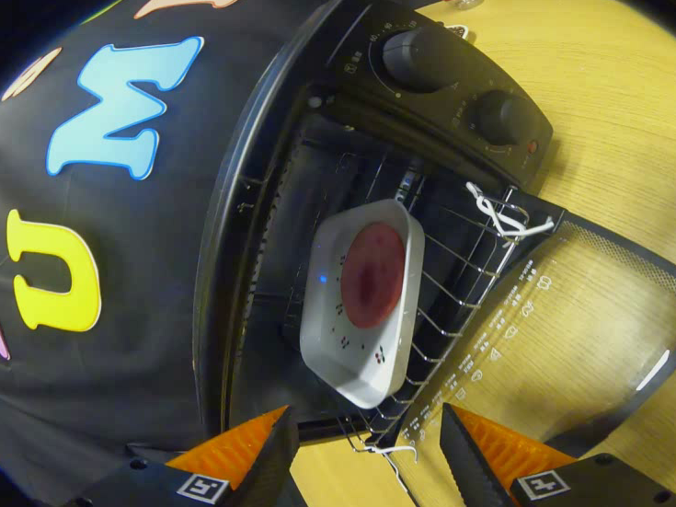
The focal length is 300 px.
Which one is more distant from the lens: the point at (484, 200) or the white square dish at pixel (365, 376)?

the white square dish at pixel (365, 376)

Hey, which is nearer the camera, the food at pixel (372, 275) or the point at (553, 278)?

the point at (553, 278)

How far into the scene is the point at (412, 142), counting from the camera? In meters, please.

around 0.126 m

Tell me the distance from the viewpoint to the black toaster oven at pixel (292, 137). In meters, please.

around 0.110 m

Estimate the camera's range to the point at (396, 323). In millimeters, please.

around 181 mm

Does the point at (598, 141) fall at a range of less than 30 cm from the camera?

yes

